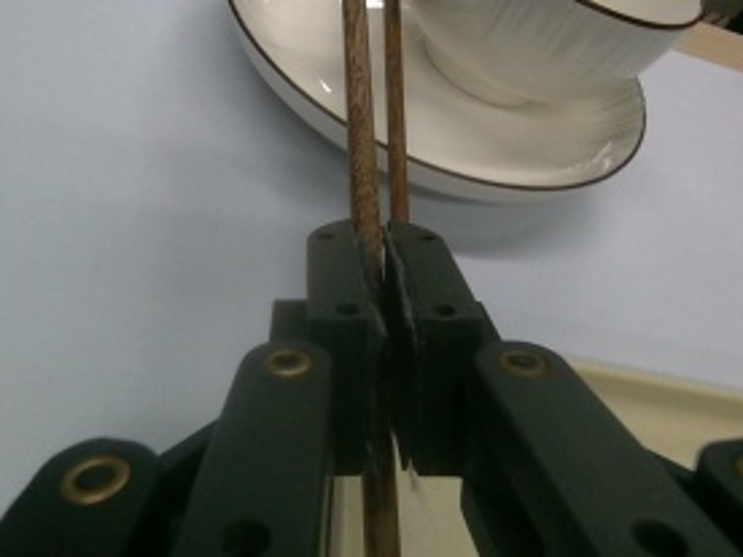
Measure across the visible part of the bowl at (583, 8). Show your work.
Physical span ≈ 10.4 cm
Edge pixels: (415, 8), (701, 8)
Span in pixels = 701 - 415 = 286 px
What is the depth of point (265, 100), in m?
0.219
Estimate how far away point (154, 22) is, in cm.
22.6
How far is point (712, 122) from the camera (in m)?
0.310
